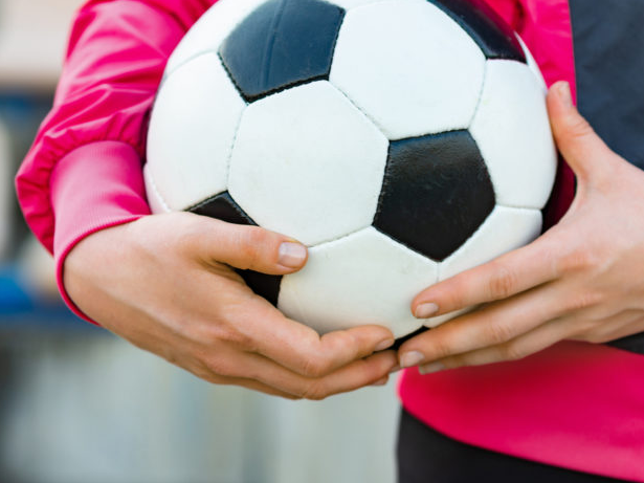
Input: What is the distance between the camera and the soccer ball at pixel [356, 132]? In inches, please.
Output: 30.2 in
